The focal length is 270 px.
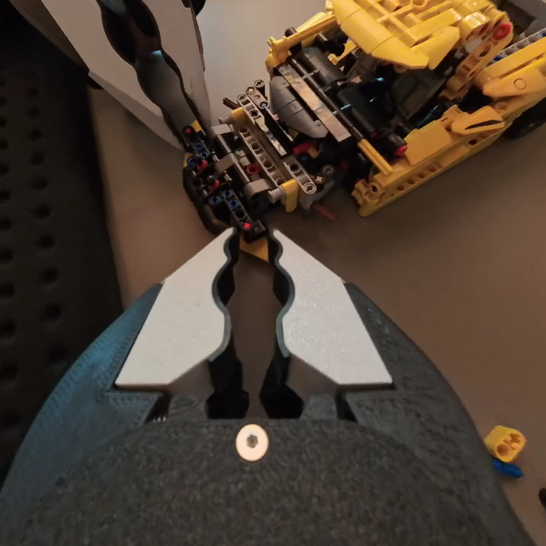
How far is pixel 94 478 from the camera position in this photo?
4.5 centimetres

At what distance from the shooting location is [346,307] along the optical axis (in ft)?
0.286

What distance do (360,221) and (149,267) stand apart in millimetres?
136

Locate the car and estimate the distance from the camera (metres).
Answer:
(420, 62), 0.114 metres

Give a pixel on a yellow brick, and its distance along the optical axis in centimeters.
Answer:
(505, 446), 13.0 centimeters

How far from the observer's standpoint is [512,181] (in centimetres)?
17.7

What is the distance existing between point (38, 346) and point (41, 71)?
21.0 centimetres

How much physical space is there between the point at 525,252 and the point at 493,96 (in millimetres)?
89

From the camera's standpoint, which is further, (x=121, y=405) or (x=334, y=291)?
(x=334, y=291)

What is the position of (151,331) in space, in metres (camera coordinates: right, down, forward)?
(-0.035, 0.017, 0.076)

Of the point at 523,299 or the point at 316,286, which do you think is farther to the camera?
the point at 523,299

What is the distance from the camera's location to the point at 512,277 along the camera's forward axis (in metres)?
0.159

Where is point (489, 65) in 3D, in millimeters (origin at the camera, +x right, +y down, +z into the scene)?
(110, -106, 138)

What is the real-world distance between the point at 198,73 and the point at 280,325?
161 millimetres

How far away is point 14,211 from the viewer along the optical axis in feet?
0.494

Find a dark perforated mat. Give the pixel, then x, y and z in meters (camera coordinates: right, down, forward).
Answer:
(9, 216), at (-0.160, -0.034, 0.149)

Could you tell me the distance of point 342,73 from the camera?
0.144 m

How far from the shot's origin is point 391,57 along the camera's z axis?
0.116 metres

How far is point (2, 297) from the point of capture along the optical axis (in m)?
0.135

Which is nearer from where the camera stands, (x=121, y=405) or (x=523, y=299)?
(x=121, y=405)
